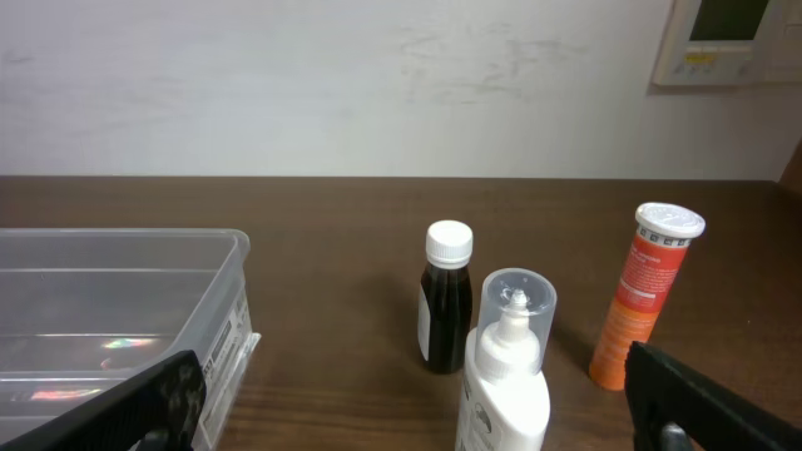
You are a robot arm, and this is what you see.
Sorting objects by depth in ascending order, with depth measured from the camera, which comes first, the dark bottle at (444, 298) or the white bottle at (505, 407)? the white bottle
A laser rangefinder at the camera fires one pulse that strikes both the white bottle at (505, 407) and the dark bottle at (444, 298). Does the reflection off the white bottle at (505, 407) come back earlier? yes
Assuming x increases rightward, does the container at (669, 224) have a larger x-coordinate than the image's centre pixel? yes
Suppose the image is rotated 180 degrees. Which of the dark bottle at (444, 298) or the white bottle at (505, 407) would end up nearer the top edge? the white bottle
